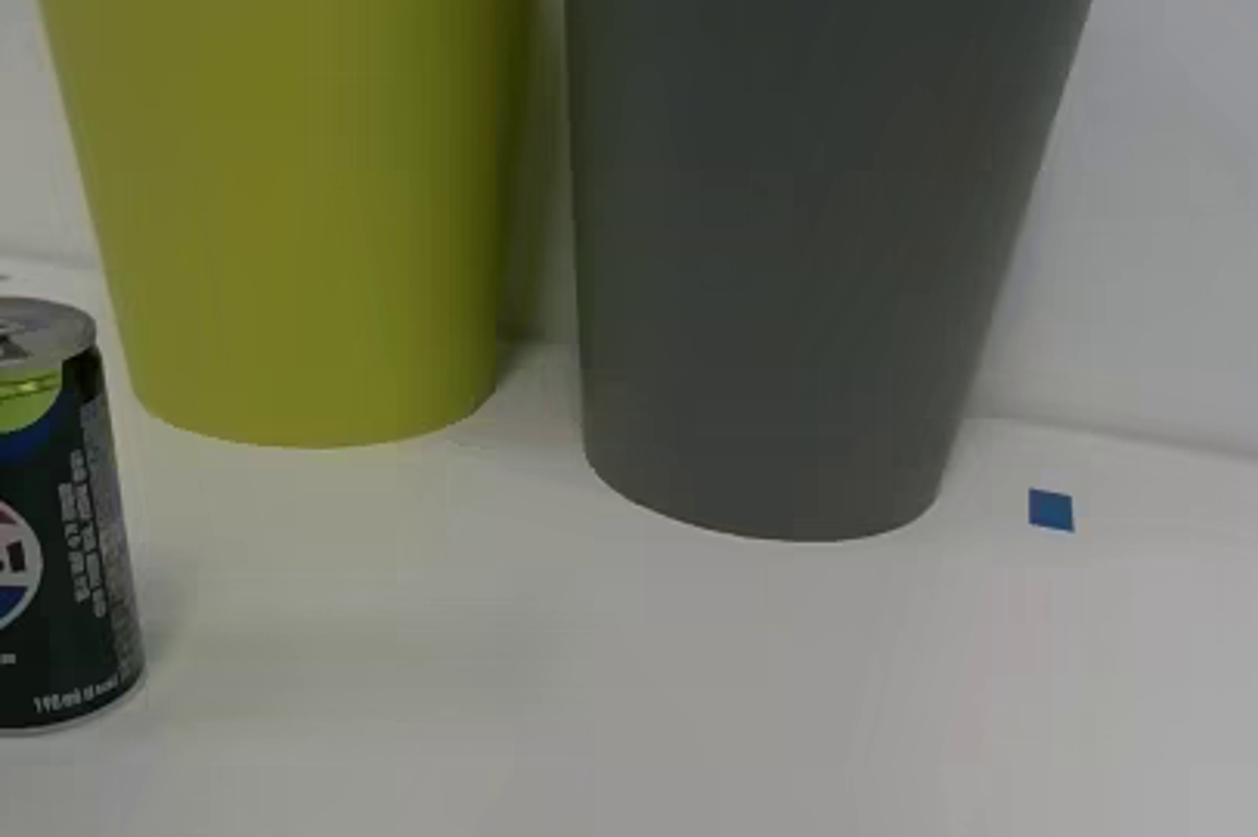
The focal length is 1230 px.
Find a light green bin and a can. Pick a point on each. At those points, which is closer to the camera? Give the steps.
Light green bin: at (295, 110), depth ~ 42.4 cm
Can: at (69, 618), depth ~ 31.1 cm
Depths: 31.1 < 42.4
Closer: can
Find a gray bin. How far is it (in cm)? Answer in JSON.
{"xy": [804, 178], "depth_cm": 39.5}
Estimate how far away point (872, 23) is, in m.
0.36
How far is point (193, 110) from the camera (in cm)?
42.1
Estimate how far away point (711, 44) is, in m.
0.38
